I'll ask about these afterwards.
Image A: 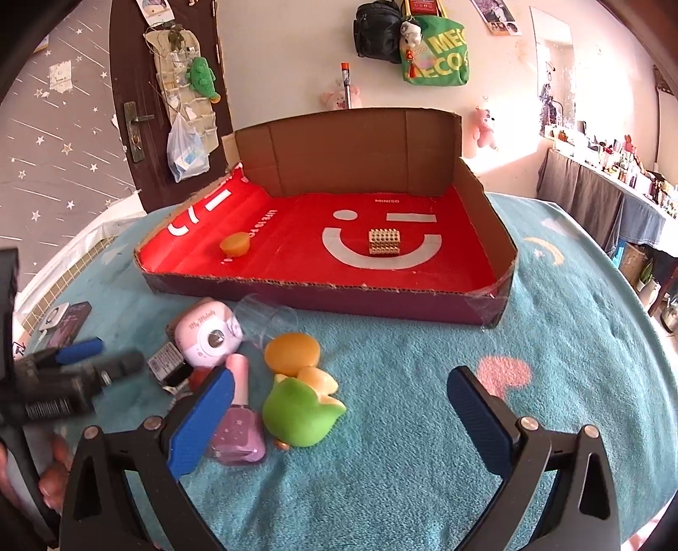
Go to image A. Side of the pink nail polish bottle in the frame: left.
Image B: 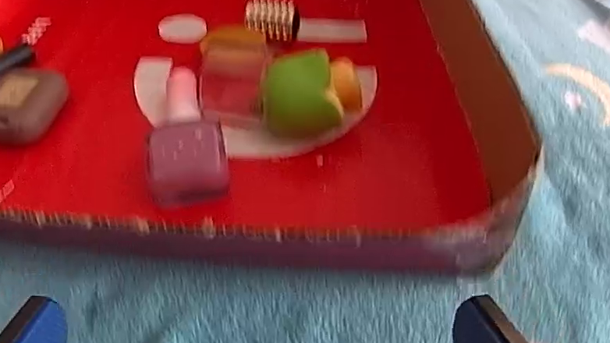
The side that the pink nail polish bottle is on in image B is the left.
